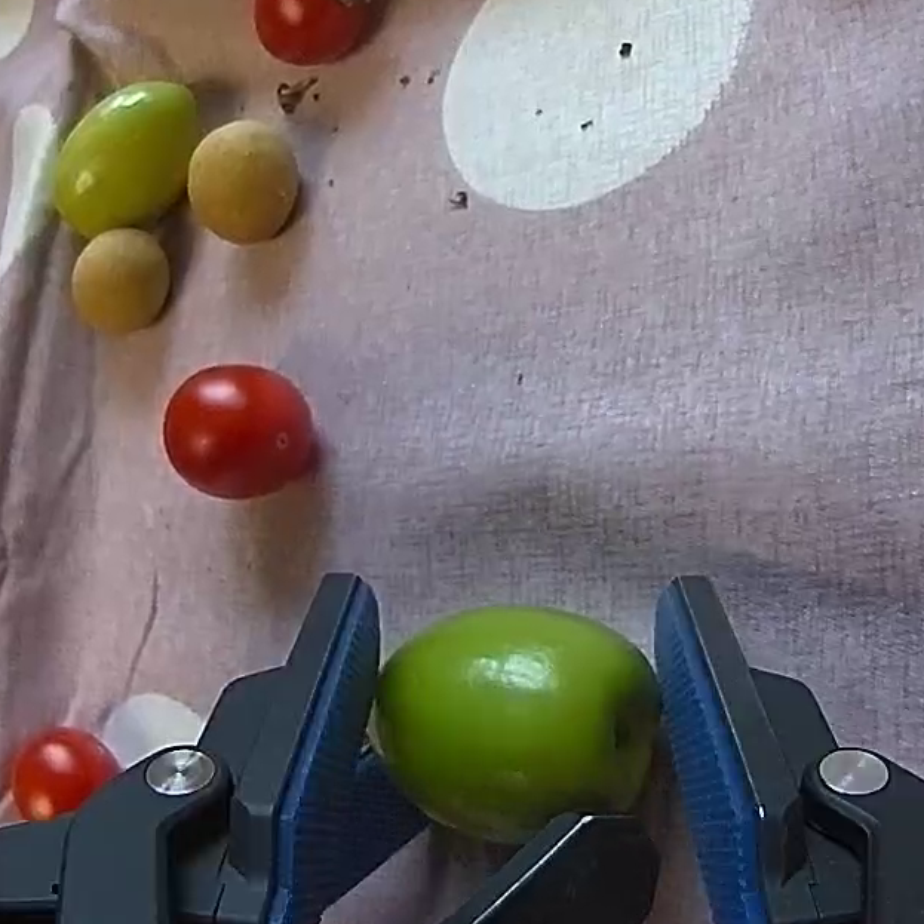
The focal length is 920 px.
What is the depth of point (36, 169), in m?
0.225
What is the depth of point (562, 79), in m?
0.168
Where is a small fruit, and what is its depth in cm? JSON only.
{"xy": [245, 168], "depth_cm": 18.9}
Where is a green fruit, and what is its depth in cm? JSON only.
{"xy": [122, 168], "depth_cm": 21.1}
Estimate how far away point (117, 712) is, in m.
0.188
